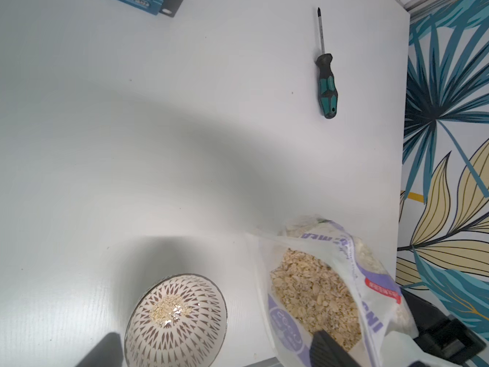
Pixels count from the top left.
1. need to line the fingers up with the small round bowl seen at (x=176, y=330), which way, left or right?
Left.
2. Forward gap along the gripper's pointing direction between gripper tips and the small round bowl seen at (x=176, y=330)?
5.5 in.
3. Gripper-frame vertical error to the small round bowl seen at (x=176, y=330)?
Down: 7.0 in.
